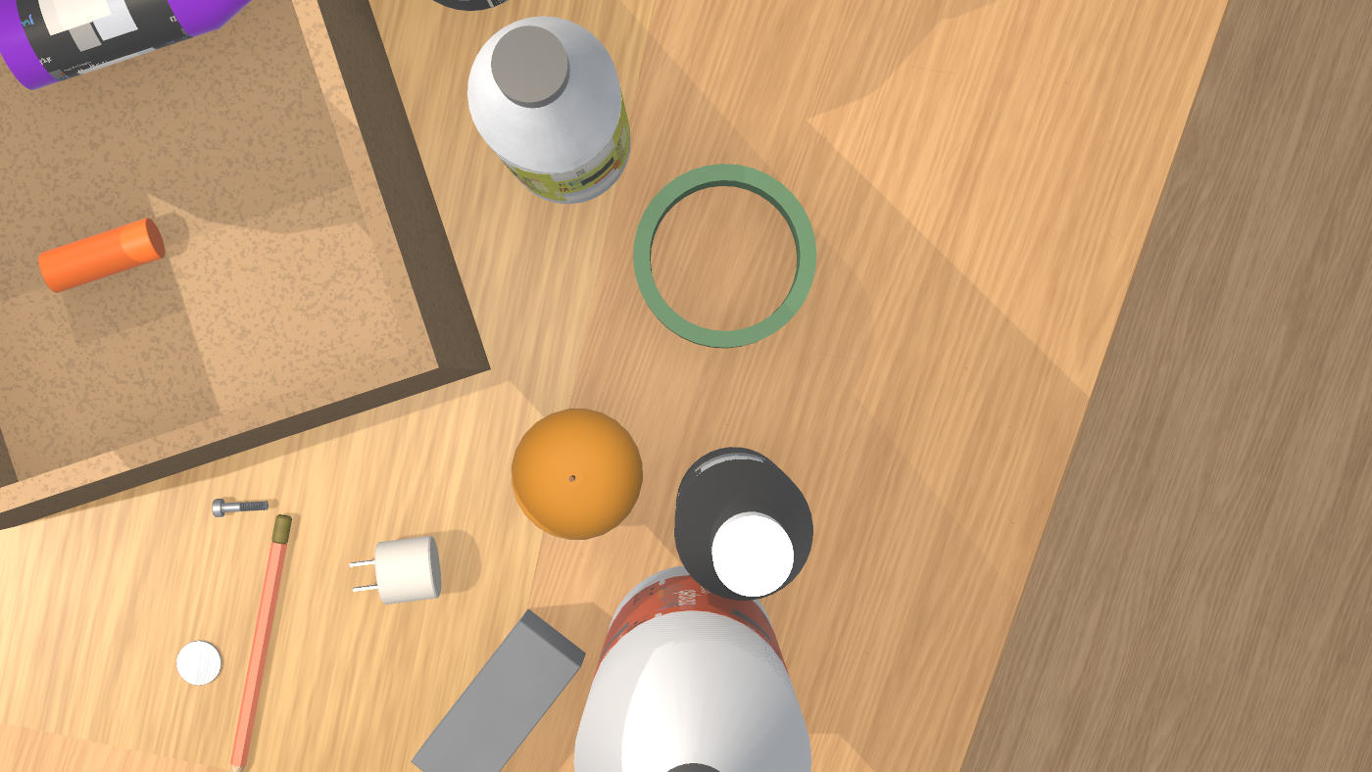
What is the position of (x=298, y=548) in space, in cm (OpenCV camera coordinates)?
(-20.1, 8.4, 80.4)

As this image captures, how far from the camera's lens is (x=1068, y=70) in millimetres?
803

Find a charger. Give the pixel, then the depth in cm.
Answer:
(406, 570), 77.6 cm

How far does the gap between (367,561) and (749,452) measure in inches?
7.98

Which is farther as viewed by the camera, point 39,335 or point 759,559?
point 39,335

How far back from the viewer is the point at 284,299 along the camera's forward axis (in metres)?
0.80

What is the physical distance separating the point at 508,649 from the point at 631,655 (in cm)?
19.9

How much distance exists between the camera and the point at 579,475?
2.438 feet

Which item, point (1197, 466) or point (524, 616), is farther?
point (1197, 466)

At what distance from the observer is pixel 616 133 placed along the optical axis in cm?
69.7

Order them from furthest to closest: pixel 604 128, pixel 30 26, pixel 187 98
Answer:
pixel 187 98 > pixel 30 26 > pixel 604 128

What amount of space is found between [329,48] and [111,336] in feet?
0.83

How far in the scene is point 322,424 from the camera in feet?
2.62

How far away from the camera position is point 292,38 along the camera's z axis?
79.9cm

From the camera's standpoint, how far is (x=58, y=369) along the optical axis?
800 mm

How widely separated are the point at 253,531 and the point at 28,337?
0.15 m

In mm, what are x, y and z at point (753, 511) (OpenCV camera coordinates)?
(26, 49, 596)

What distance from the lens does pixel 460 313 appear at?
29.72 inches
